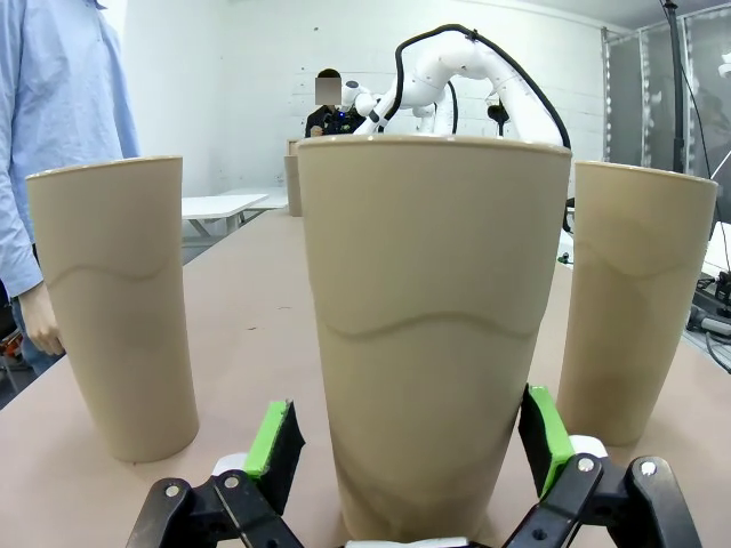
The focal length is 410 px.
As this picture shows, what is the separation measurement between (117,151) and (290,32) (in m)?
3.241

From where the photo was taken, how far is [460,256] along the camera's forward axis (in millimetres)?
91

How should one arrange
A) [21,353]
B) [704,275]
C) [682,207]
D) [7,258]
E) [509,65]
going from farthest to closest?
1. [21,353]
2. [509,65]
3. [704,275]
4. [7,258]
5. [682,207]

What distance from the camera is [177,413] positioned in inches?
8.08

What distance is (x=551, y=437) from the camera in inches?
3.99

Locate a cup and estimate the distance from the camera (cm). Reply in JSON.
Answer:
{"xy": [433, 331], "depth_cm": 9.9}

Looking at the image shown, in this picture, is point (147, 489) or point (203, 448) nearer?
point (147, 489)

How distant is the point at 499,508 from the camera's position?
16.8 centimetres

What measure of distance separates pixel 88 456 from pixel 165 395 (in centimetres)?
7.0

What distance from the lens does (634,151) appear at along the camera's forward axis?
10.576 ft

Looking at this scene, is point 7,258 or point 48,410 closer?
point 48,410

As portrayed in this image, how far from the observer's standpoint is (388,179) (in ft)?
0.284

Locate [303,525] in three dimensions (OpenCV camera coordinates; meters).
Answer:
(-0.028, 0.108, 0.161)

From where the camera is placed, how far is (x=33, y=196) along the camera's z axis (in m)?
0.141

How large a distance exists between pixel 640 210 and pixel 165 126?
2630mm

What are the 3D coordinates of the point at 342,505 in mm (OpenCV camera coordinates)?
(-10, 97, 162)

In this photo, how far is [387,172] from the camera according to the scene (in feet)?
0.282

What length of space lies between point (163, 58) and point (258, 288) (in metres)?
2.345
